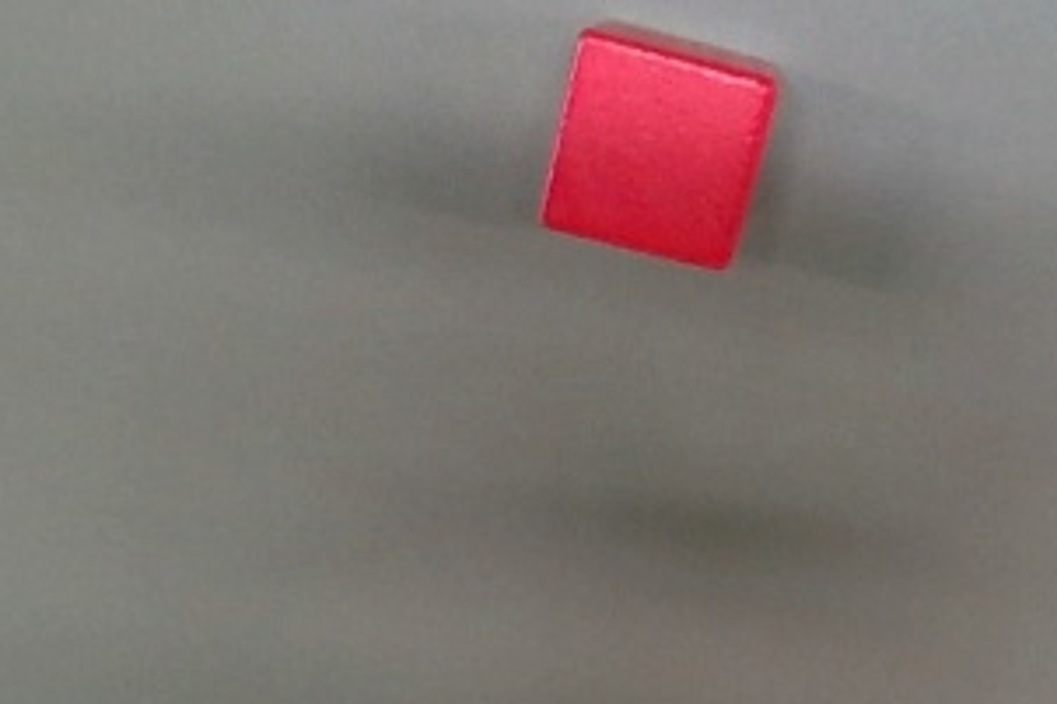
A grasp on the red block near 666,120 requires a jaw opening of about 0.048 m.
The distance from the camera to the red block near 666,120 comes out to 0.323 m.
